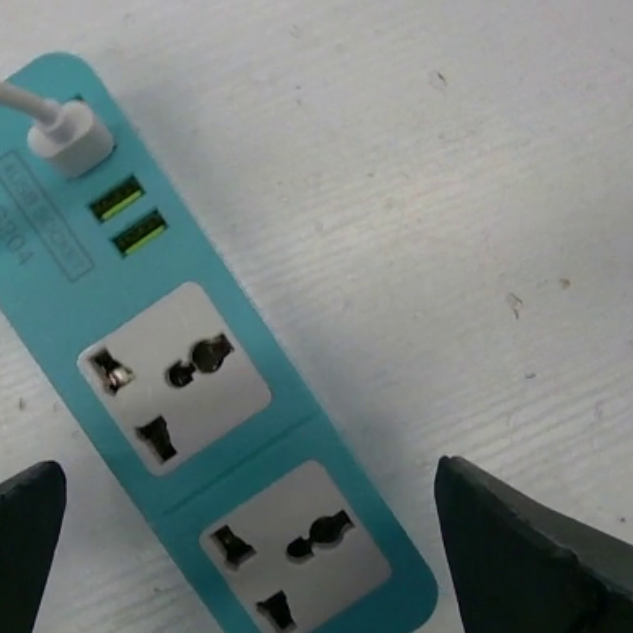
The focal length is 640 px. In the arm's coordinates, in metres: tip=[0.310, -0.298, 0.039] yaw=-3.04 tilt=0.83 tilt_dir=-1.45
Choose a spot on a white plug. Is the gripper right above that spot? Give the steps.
White plug: pixel (74, 141)
Spot straight below the gripper: (251, 470)
Offset right in the image ≈ -0.037 m
Offset up in the image ≈ 0.072 m
Image right, in the arm's axes = (cos(yaw), sin(yaw)) = (cos(-3.04), sin(-3.04)) = (-0.995, -0.101)
Image up, in the arm's axes = (-sin(yaw), cos(yaw)) = (0.101, -0.995)
Move = offset right × image right + offset up × image up = -0.037 × (-0.995, -0.101) + 0.072 × (0.101, -0.995) = (0.044, -0.068) m
New position = tip + move = (0.310, -0.298) + (0.044, -0.068) = (0.354, -0.366) m
Length of the move = √(0.044² + (-0.068)²) = 0.081 m
Lined up (within 0.02 m)? 0.081 ≥ 0.02, so no
